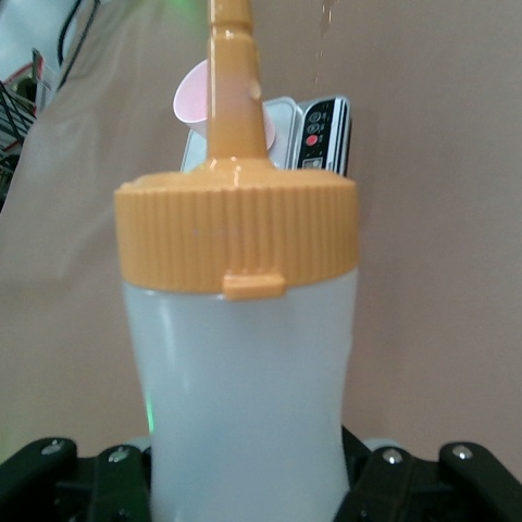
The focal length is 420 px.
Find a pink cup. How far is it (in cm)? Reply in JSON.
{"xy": [190, 97], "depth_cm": 38.7}
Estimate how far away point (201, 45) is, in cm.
62.0
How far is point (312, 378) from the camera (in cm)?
30.4
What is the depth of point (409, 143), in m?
0.407
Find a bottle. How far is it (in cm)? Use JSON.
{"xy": [238, 249], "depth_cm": 7.5}
